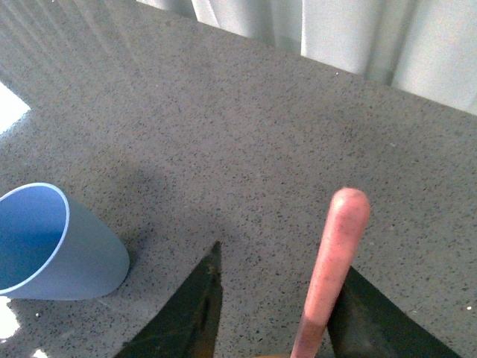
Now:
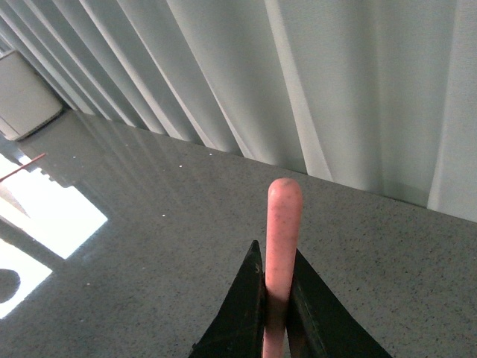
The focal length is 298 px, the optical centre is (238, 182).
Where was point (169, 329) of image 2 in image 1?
[20, 161]
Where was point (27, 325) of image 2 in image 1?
out of view
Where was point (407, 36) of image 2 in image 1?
out of view
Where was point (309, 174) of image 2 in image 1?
[196, 18]
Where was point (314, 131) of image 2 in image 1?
out of view
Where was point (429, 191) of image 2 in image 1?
[300, 32]
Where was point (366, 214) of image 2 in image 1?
[240, 58]
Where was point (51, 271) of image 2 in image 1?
out of view
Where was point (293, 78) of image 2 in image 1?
out of view
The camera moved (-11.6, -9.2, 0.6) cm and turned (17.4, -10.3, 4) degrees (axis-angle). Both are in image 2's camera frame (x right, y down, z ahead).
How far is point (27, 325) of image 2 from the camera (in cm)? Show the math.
In image 1: out of view, so can't triangulate
Depth ~ 53.0 cm
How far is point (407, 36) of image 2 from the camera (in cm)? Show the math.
In image 1: out of view, so can't triangulate
Depth ~ 30.3 cm
